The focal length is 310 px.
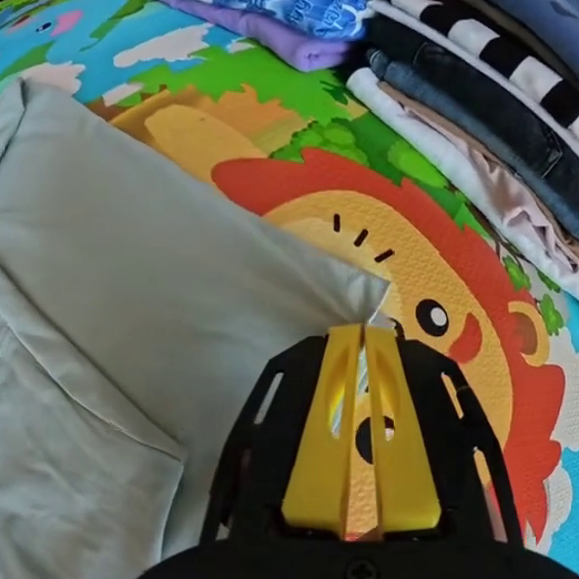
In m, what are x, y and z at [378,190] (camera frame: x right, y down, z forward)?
(0.082, -0.097, 0.285)

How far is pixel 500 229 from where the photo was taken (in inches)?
12.14

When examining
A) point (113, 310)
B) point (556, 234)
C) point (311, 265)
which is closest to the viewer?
point (113, 310)

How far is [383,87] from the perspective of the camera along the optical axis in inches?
12.71

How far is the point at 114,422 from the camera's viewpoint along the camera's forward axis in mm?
146

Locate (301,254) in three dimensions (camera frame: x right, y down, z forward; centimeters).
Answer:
(0.8, -2.5, 22.1)

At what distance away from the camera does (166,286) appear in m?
0.190

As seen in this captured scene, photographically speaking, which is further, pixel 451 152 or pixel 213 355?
pixel 451 152

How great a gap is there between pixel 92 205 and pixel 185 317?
0.372ft

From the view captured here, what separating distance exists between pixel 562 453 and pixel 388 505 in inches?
12.30

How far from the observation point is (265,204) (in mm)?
245

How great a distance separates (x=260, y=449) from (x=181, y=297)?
13.6 cm

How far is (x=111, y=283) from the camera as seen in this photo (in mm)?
183

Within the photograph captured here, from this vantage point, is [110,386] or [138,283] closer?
[110,386]

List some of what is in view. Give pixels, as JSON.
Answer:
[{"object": "shirt", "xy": [48, 312]}]

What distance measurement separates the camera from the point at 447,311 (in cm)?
24.1

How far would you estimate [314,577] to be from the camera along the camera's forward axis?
38 millimetres

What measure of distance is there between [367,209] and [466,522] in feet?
0.845
